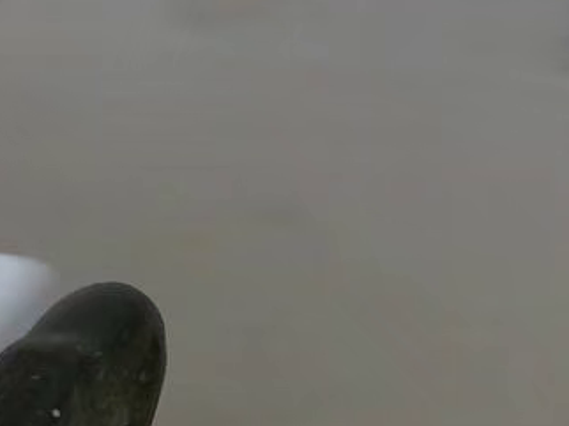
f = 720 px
Input: How far into the scene is the surface at [18, 304], counting from the camera?
1: 43 in 2: 16 in 3: 26 in
Output: 2
Input: Guess how far the surface at [382, 15] is from the lens.
1: 37 in 2: 63 in 3: 13 in 4: 22 in
Output: 4
Input: Is the camera more than 2.2 in away from the surface at [83, 327]?
1: No 2: Yes
Output: 2
Input: Q: distance between the surface at [133, 338] and the surface at [382, 15]?
1: 20 in 2: 92 in 3: 199 in 4: 42 in
Output: 1
Input: the depth at the surface at [147, 365]?
1: 4 in 2: 3 in 3: 2 in 4: 5 in
Output: 1
Input: Tell me how far into the scene the surface at [129, 365] sits, measured from the camera.
1: 7 in 2: 4 in
Output: 2
Input: So is the surface at [133, 338] further from the camera than 7.7 in, would you say?
1: Yes 2: No
Output: 2
Input: Depth reading at the surface at [135, 425]?
1: 4 in 2: 7 in 3: 12 in
Output: 1
